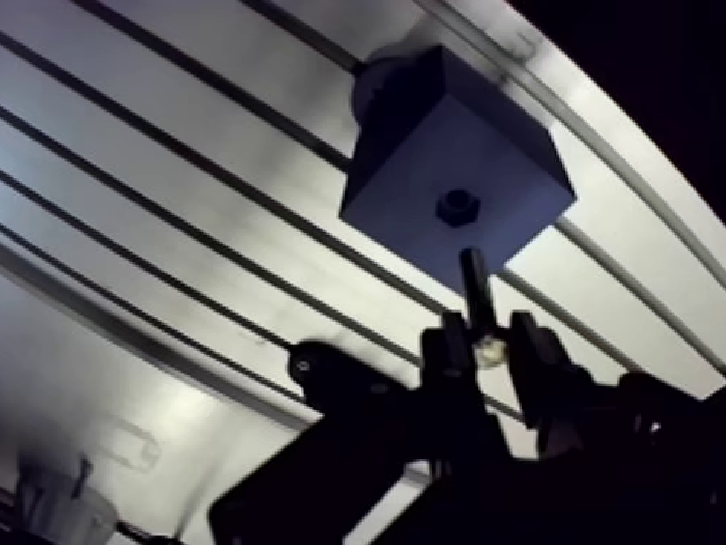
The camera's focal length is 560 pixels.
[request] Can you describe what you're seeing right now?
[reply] My dark gripper is holding a small dark rod near a bluish block with a hole in its face, over a silvery surface with long dark grooves.
[request] camera to point (593, 115) distance pls
Measure in inches. A rough figure will do. Just the number.
[reply] 11
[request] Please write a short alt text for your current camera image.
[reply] A robot gripper holds a dark rod near a block with a hole in it.
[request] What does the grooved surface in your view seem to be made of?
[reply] Shiny, silvery metal
[request] Check if point (87, 313) is closer to camera than the blue block @ (458, 144).
[reply] no
[request] Looking at this photo, what's the depth of point (274, 260) in inches? A rough figure will do. Just the number.
[reply] 14
[request] Find the distance between point (147, 426) and the camera. Measure in inches. A rough figure will do. Just the number.
[reply] 19
